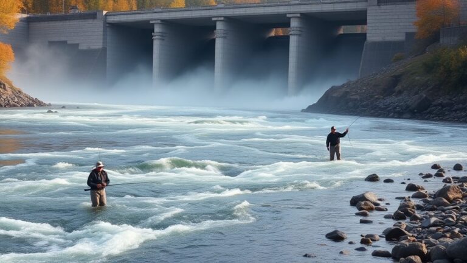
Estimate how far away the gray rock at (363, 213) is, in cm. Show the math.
Endpoints: (355, 213), (369, 213)
True span: about 37.2 cm
Span in the image = 369 - 355 = 14 px
Focal length: about 690 px
Distance from the camera = focal length * true span / span in the image = 690 * 37.2 / 14 = 1833.4 cm
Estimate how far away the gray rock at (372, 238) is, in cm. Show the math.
Endpoints: (364, 236), (379, 237)
True span: about 34.4 cm
Span in the image = sqrt((379 - 364)^2 + (237 - 236)^2) = 15 px
Distance from the camera = focal length * true span / span in the image = 690 * 34.4 / 15 = 1582.4 cm
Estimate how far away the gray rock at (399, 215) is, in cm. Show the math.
Endpoints: (392, 216), (406, 216)
True span: about 35.1 cm
Span in the image = 406 - 392 = 14 px
Distance from the camera = focal length * true span / span in the image = 690 * 35.1 / 14 = 1729.9 cm
